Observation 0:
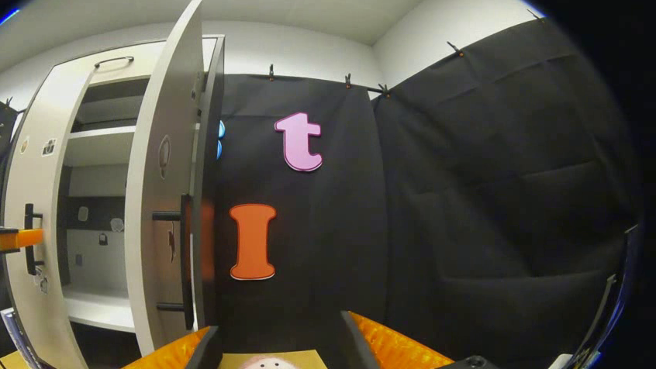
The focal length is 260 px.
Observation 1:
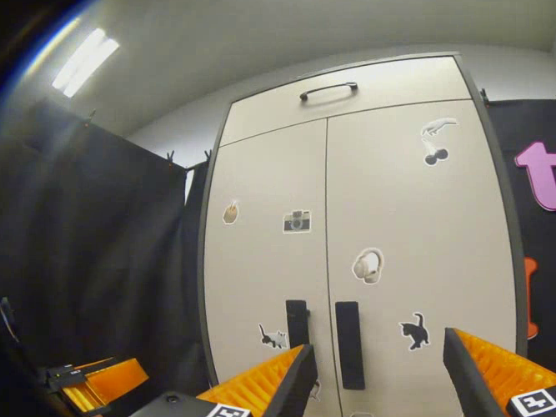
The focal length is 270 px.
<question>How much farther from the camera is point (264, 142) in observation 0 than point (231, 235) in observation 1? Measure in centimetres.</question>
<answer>30.0cm</answer>
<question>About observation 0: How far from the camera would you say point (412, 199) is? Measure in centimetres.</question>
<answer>89.4cm</answer>
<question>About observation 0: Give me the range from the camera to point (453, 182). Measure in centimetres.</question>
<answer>78.4cm</answer>
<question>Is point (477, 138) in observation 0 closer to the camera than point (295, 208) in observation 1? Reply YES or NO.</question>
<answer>NO</answer>
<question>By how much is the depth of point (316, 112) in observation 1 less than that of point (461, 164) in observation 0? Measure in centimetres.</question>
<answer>24.3cm</answer>
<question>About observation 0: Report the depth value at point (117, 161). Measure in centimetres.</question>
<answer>41.1cm</answer>
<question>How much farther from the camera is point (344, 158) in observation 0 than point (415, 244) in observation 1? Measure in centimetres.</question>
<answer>58.1cm</answer>
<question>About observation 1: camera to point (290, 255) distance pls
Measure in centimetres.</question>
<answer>40.4cm</answer>
